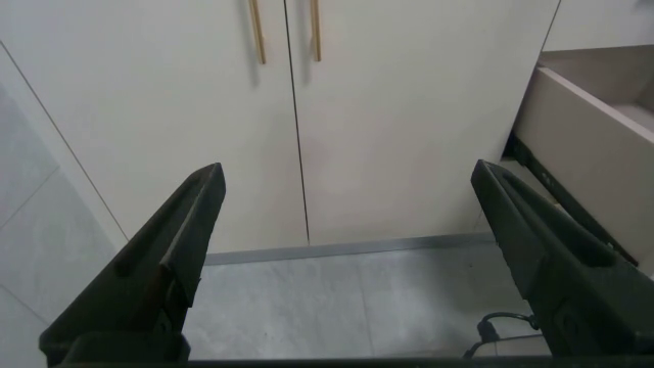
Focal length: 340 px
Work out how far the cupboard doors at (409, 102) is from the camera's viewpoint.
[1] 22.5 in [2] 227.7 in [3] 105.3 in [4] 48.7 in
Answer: 1
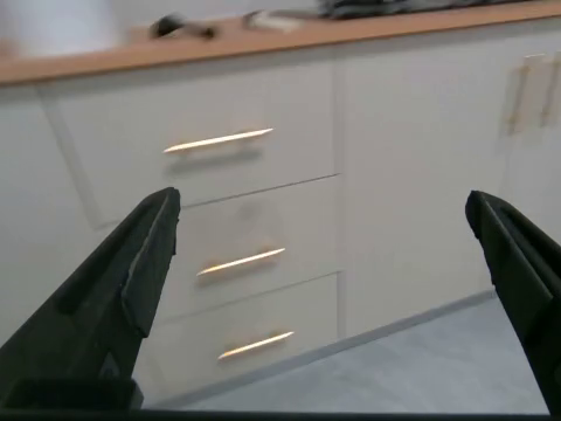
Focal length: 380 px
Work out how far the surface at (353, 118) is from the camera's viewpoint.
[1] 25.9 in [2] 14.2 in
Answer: 1
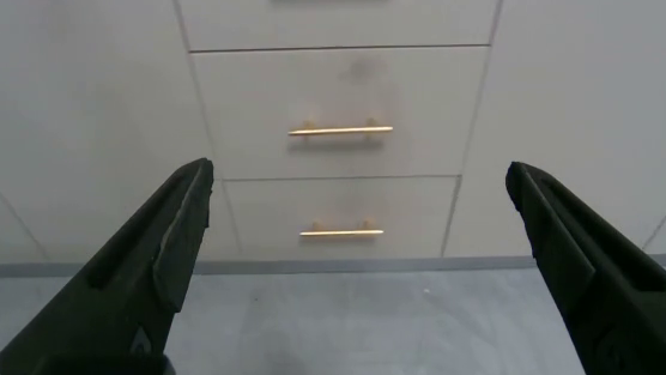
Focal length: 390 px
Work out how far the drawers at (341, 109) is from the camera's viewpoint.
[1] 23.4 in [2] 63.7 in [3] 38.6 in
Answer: 1
